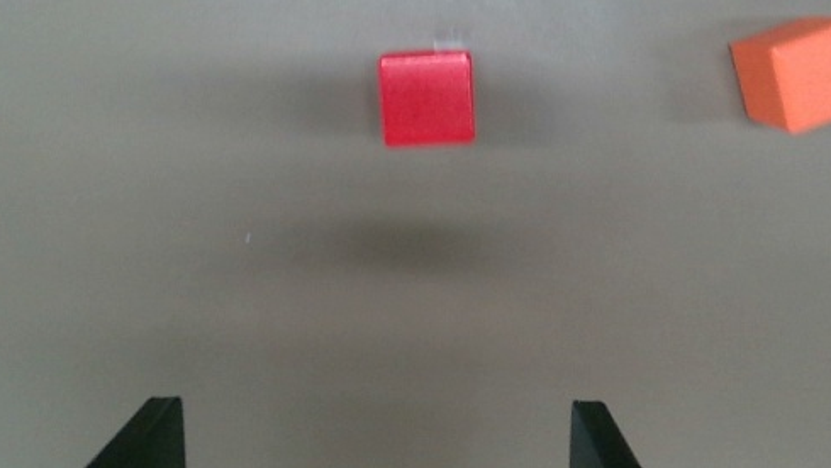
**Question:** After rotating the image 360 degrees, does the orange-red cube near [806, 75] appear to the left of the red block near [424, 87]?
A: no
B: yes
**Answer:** A

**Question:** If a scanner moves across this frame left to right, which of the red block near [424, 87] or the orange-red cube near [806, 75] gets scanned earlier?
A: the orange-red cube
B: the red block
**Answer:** B

